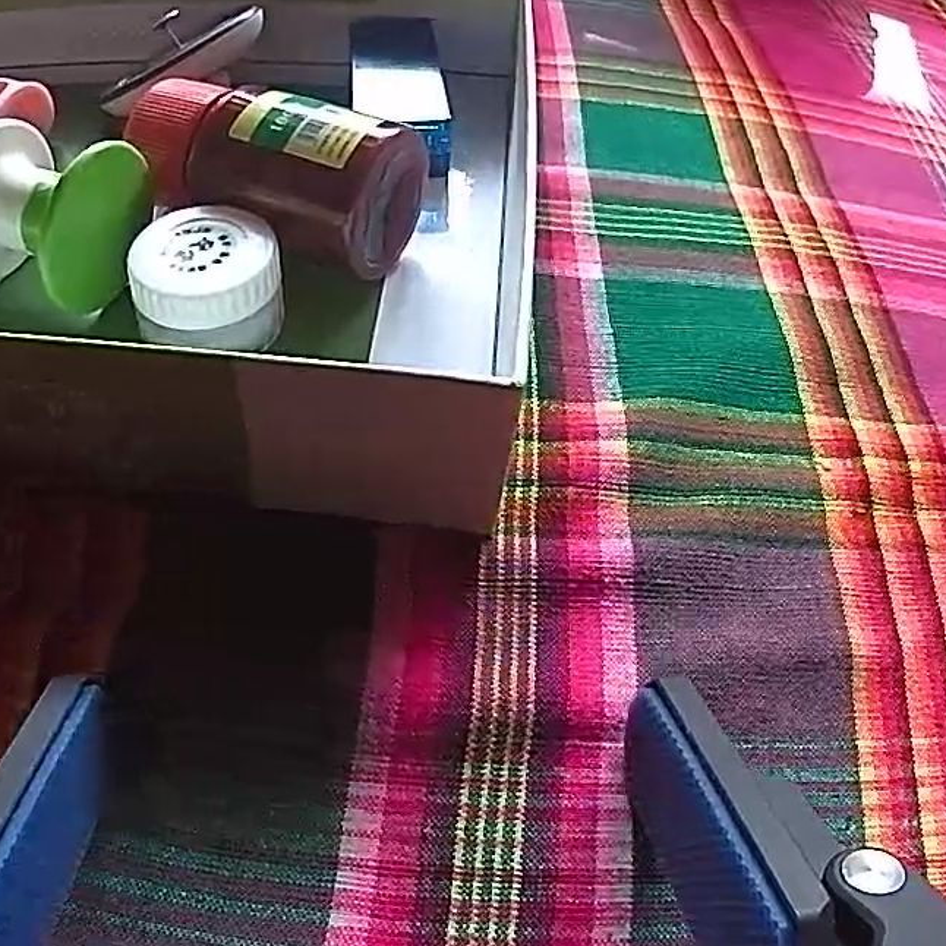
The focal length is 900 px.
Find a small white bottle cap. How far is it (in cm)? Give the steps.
Pixel: (201, 271)
Edge pixels: (129, 278), (281, 278)
Size in pixels = 281 − 129 = 152 px
Physical size ≈ 2.6 cm
Distance from the camera = focal length × physical size ÷ size in pixels = 900 × 2.6 ÷ 152 = 15.4 cm
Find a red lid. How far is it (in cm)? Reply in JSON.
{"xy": [167, 113], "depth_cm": 16.5}
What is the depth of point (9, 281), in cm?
17.8
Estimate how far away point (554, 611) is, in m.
0.133
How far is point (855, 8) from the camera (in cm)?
29.1
